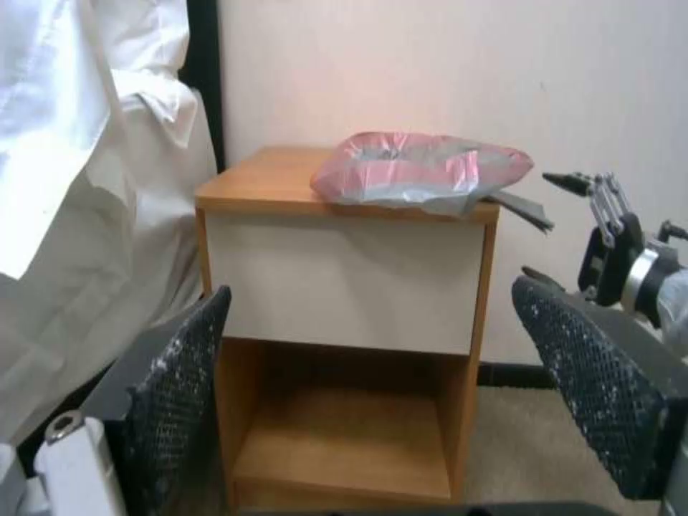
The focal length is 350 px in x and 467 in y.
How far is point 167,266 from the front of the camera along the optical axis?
1.757 feet

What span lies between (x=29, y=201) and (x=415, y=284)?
0.400 m

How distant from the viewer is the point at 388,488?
60.5 cm

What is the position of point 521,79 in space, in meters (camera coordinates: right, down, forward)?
(0.355, -0.278, 0.697)

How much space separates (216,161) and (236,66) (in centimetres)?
16.0

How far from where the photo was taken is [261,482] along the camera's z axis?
24.39 inches

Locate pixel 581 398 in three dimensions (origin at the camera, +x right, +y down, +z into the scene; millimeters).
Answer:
(63, 27, 93)

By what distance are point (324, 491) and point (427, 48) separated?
2.166 ft

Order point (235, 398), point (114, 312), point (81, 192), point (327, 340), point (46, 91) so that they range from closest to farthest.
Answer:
point (46, 91) → point (81, 192) → point (114, 312) → point (327, 340) → point (235, 398)

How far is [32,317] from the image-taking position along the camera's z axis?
276mm

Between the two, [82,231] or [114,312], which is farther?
[114,312]

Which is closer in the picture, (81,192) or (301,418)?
(81,192)

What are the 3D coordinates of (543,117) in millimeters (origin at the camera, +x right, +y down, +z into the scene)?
(410, -225, 714)

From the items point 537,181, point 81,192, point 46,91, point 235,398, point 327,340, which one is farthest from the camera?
point 537,181

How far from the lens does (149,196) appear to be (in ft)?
1.642

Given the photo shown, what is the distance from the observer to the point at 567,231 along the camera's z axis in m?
0.779

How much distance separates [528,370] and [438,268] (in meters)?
0.570

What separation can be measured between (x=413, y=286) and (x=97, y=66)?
383mm

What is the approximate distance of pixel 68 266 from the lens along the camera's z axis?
0.301 meters

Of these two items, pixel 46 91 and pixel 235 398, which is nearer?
pixel 46 91

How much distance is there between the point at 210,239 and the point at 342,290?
194 millimetres

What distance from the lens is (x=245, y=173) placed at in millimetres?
575

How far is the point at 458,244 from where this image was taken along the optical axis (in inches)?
18.08
